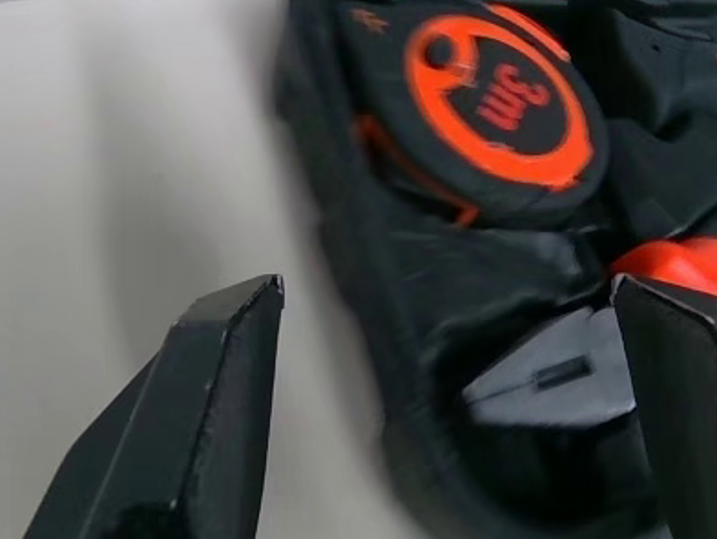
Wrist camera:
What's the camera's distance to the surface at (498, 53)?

Roughly 6.2in from the viewpoint.

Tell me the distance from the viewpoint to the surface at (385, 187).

The surface at (385, 187) sits about 5.4in away.

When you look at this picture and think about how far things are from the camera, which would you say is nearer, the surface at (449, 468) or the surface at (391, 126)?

The surface at (449, 468), by the look of it.

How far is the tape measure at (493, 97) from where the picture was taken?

Roughly 5.9in.

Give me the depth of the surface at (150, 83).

Close to 5.8in.

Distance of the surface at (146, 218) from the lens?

About 5.3in.

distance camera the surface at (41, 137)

5.3in, roughly.

